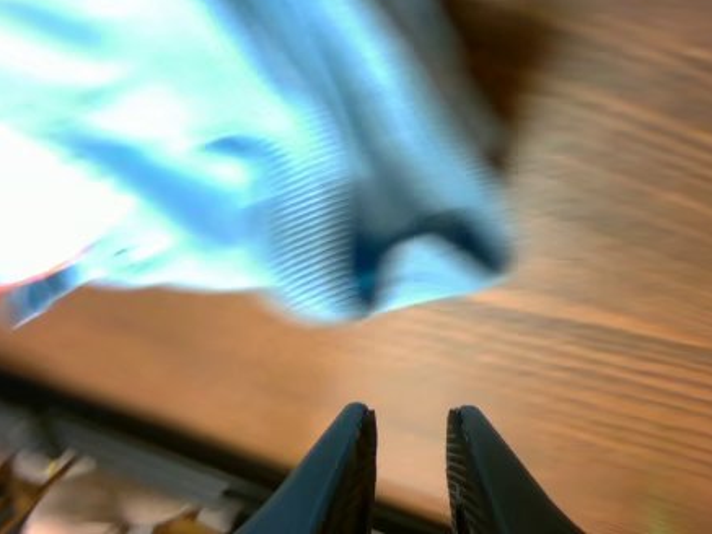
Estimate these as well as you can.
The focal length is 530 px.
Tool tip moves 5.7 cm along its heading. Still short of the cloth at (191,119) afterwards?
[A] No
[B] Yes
B

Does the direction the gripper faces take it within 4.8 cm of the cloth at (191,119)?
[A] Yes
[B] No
B

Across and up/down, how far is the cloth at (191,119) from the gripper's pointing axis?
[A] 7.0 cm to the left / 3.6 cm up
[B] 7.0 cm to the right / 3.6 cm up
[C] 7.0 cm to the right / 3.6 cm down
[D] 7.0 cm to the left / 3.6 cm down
A

